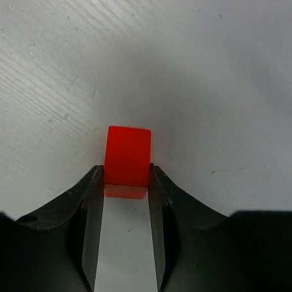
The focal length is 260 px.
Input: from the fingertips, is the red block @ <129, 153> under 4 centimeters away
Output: yep
